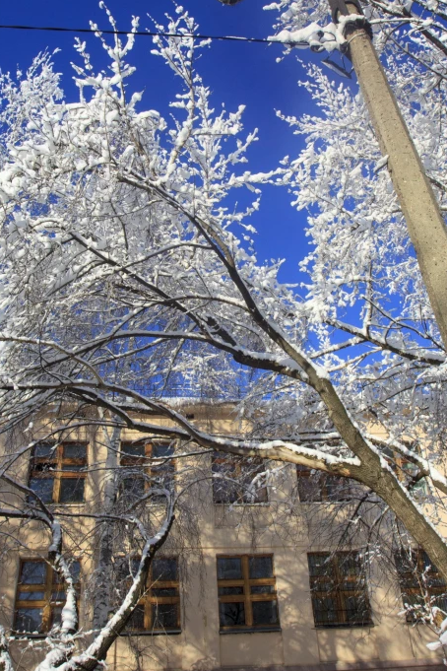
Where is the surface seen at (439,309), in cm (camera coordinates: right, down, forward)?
(127, -15, 344)

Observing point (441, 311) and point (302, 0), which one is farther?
point (302, 0)

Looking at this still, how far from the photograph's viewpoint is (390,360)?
8.07m

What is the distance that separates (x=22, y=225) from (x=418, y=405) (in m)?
5.82

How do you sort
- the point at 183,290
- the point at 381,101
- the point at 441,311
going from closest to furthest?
the point at 441,311 → the point at 381,101 → the point at 183,290

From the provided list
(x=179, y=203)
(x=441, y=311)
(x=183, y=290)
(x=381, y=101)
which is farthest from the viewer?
(x=183, y=290)

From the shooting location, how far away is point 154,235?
257 inches

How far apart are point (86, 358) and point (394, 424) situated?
4.57 metres

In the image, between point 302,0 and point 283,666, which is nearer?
point 302,0

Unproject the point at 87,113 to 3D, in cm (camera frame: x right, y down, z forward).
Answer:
(-129, -209, 552)

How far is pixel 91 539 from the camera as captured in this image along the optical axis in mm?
12043

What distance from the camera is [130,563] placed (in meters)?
11.3

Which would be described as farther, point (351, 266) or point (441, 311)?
point (351, 266)

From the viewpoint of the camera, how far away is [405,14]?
19.7 feet

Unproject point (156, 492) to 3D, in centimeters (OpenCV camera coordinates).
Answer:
(-96, 222, 858)

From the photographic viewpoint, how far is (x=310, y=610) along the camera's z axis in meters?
14.4

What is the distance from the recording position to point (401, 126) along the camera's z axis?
13.8ft

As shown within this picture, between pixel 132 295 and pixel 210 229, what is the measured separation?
1.58 metres

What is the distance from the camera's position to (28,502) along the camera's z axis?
31.3 feet

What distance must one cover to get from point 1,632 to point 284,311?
16.2ft

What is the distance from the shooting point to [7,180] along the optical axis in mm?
5019

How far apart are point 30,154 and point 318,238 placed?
391 cm

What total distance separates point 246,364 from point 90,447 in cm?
939
